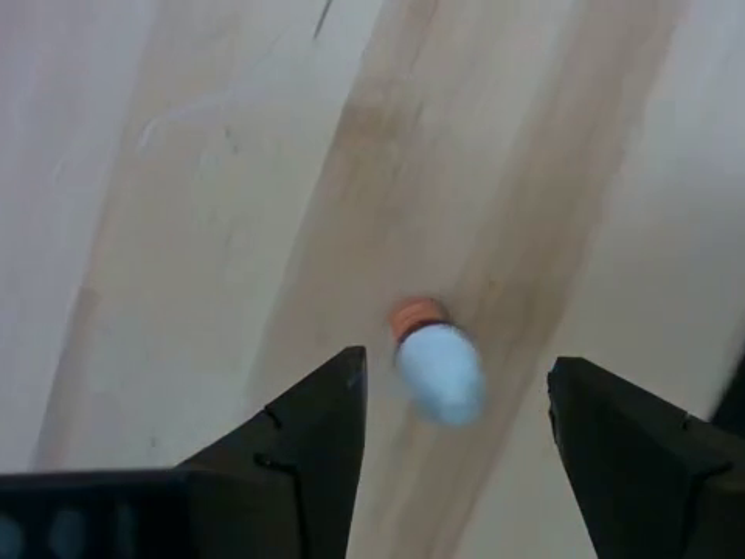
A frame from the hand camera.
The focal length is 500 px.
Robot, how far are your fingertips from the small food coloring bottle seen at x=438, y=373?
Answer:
0.5 in
